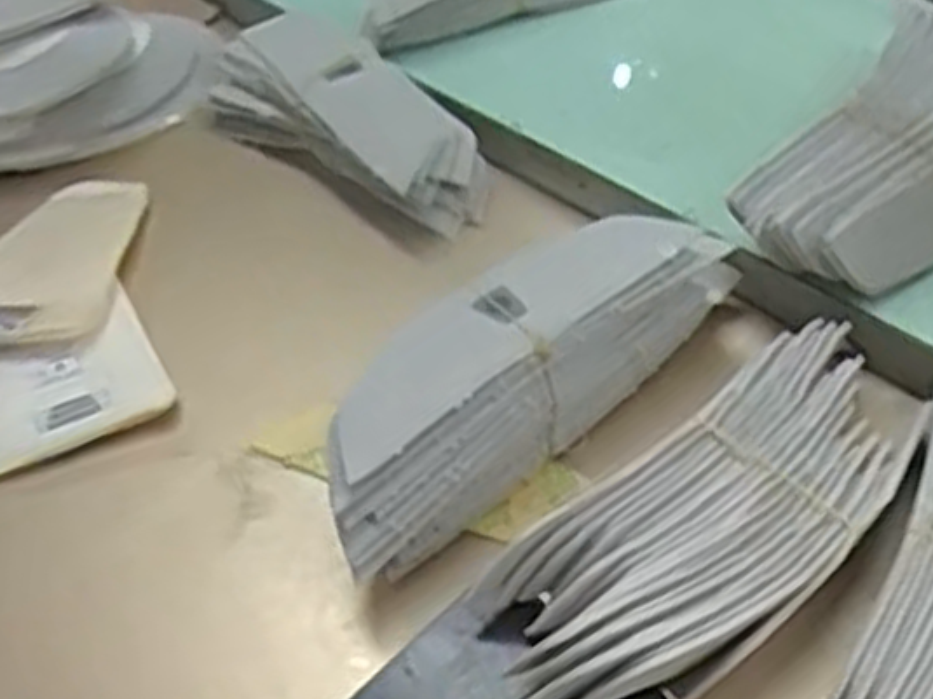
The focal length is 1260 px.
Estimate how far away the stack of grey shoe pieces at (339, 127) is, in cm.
73.3
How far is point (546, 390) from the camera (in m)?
0.541
